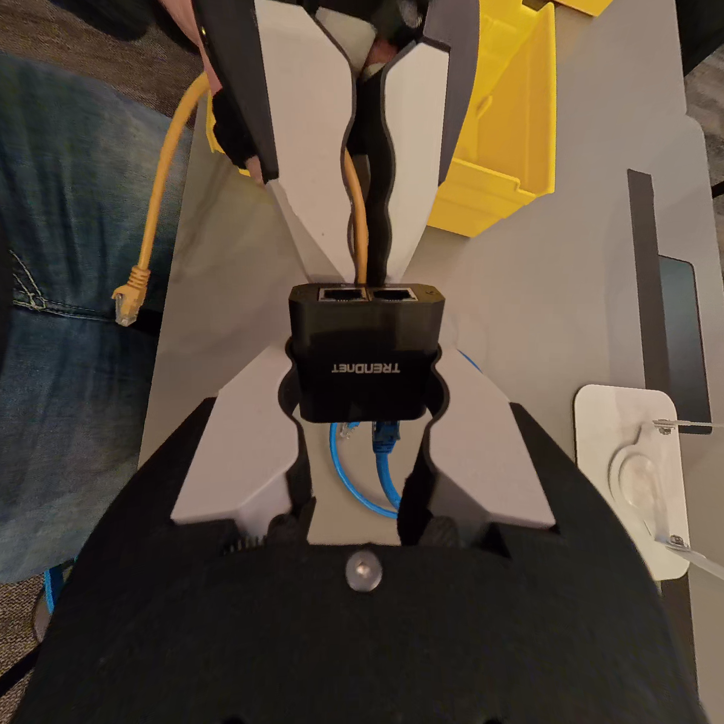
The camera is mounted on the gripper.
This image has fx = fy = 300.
Query: How far is point (x=227, y=490) to point (x=565, y=272)?
Options: 100.6 cm | 469.6 cm | 217.4 cm | 46.6 cm
Result: 46.6 cm
Query: So how far away from us is point (x=23, y=517) in this picture?
Options: 25.4 cm | 151.0 cm | 83.3 cm | 46.0 cm
Result: 25.4 cm
Query: I want to know how far point (x=547, y=270) is from the camera.
Options: 166.3 cm | 343.5 cm | 38.9 cm | 80.5 cm
Result: 38.9 cm
Query: In this image, is point (x=227, y=490) over 13 cm away from the camera?
Options: No | Yes
Result: No
Query: How far from the camera would you say point (x=277, y=345) is?
Options: 16.7 cm | 23.7 cm | 11.7 cm
Result: 11.7 cm
Query: What distance separates point (x=1, y=648) from the camera?
Options: 70.5 cm | 42.2 cm
Result: 70.5 cm
Query: I need to know which is nearer the camera, point (x=565, y=272) or point (x=32, y=331).
Options: point (x=565, y=272) | point (x=32, y=331)
Result: point (x=32, y=331)
